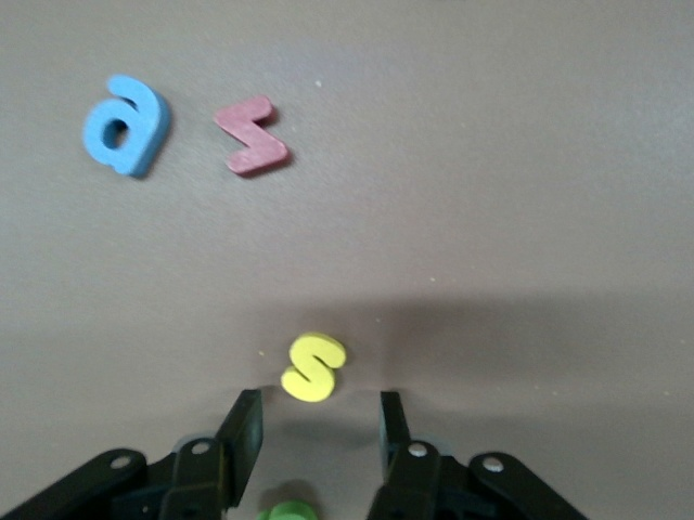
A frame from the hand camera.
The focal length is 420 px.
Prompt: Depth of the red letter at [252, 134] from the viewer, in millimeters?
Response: 155

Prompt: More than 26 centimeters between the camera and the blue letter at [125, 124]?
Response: no

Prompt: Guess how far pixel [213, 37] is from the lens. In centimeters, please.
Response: 16.1

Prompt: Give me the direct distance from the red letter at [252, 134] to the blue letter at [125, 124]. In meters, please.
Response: 0.052

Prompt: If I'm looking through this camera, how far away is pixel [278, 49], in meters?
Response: 0.160

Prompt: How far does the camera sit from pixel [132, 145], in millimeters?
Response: 157

